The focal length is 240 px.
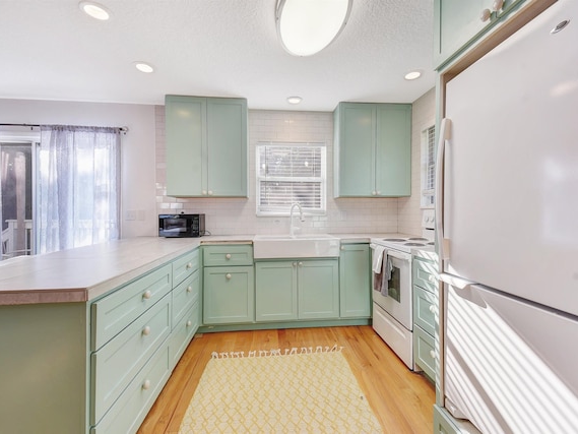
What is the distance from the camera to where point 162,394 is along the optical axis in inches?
64.0

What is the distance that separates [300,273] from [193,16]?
220 cm

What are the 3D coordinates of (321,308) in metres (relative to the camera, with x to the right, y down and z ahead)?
(0.34, 0.94, 2.51)

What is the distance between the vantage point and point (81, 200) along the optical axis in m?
2.72

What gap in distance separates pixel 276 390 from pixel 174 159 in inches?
92.4

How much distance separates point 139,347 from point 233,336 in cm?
122

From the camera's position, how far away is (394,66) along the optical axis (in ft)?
6.88

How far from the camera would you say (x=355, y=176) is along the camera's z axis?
284 centimetres

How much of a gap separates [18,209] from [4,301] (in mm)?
2728

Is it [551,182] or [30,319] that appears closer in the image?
[551,182]

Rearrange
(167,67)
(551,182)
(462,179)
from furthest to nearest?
1. (167,67)
2. (462,179)
3. (551,182)

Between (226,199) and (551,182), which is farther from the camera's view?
(226,199)

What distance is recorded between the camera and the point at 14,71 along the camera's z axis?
2163mm

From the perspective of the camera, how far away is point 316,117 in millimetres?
3056

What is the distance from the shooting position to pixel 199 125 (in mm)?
2630

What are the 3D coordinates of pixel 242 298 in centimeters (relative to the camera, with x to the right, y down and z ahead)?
(-46, 81, 243)

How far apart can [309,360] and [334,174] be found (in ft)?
6.60

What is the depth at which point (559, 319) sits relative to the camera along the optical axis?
602mm

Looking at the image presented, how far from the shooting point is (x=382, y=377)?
5.87ft

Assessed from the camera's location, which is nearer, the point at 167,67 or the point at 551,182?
the point at 551,182

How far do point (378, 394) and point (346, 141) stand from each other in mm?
2371

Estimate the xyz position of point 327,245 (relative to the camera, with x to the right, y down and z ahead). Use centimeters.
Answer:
(39, 29, 247)

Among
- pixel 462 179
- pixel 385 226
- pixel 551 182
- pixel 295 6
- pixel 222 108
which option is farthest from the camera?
pixel 385 226
